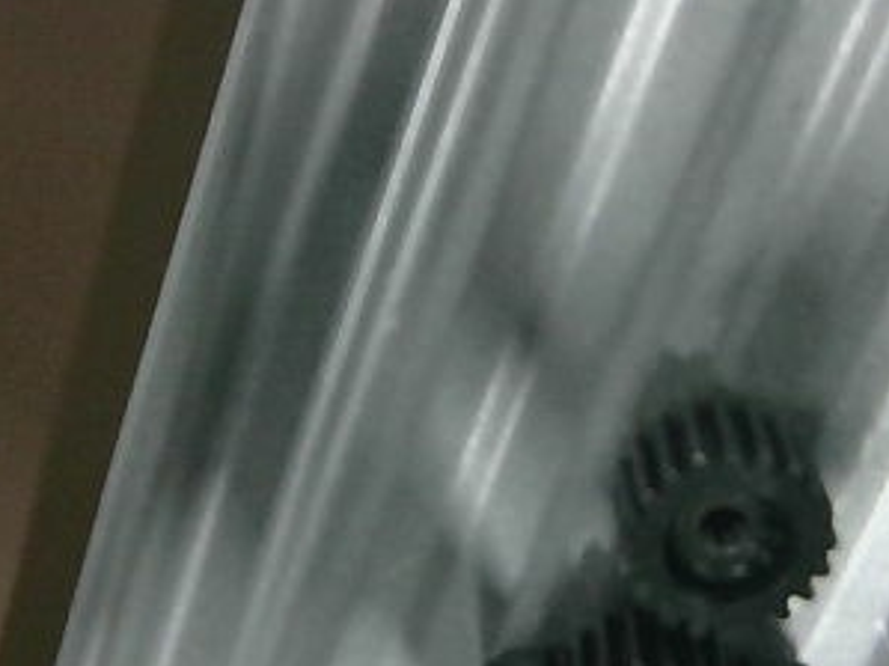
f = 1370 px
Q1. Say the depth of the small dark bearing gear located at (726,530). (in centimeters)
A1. That's 13.8 cm.

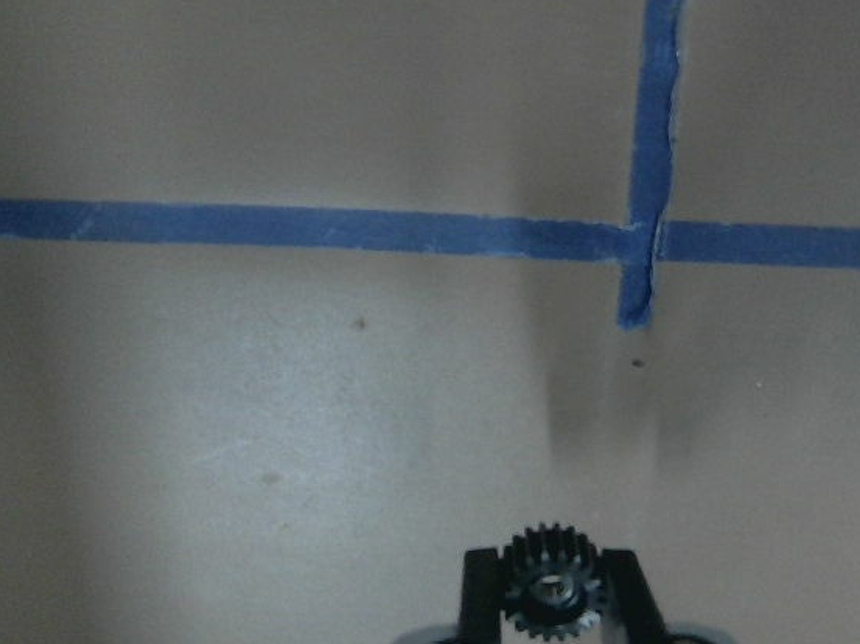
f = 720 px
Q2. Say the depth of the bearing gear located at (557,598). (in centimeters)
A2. That's 14.6 cm.

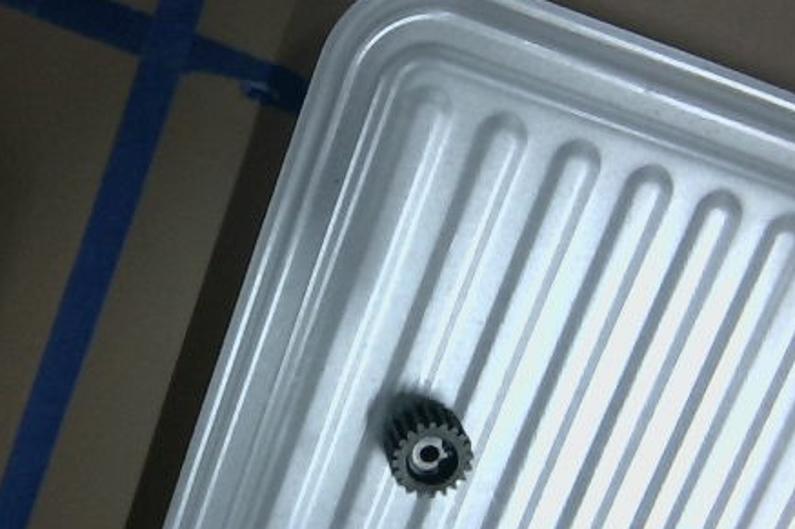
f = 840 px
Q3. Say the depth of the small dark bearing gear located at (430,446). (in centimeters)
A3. That's 21.5 cm.

